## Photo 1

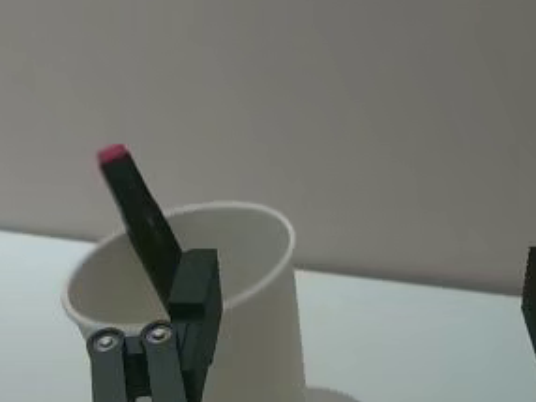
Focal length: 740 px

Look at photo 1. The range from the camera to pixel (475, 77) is 37.0 cm.
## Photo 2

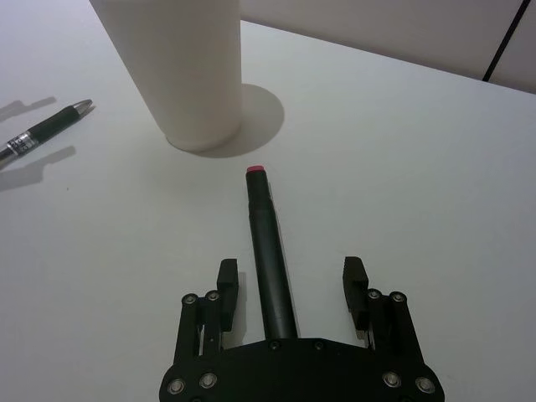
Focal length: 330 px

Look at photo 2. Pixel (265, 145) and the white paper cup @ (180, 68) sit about 8.5 cm from each other.
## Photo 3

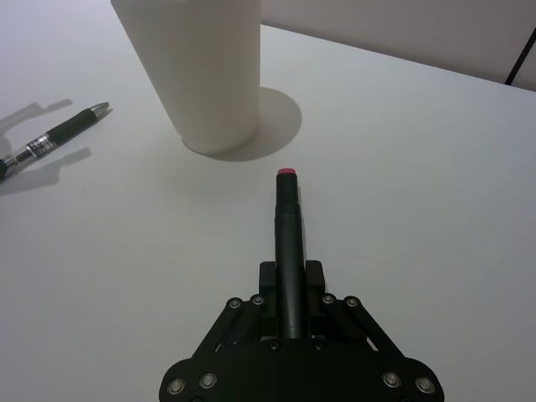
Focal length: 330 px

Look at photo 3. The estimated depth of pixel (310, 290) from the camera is 15.7 cm.
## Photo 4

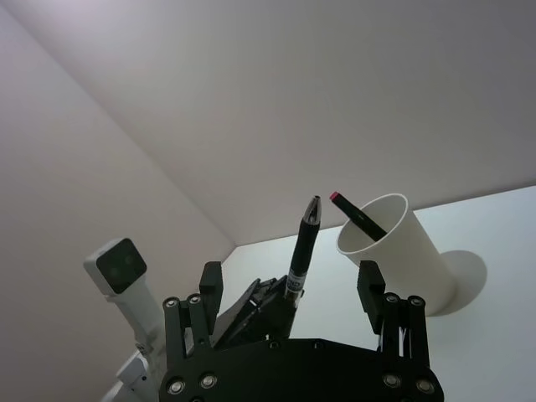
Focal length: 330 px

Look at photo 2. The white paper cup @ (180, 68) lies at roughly 18.3 cm from the camera.
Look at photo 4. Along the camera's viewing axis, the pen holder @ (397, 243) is 30.6 cm out.
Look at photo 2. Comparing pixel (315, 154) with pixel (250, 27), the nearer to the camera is pixel (315, 154).
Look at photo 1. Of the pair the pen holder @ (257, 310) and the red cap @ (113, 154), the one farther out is the red cap.
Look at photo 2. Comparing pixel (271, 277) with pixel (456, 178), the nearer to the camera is pixel (271, 277).
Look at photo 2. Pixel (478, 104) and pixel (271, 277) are 22.3 cm apart.
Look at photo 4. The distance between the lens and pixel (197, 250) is 104.8 cm.
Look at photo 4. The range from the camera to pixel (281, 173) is 68.5 cm.
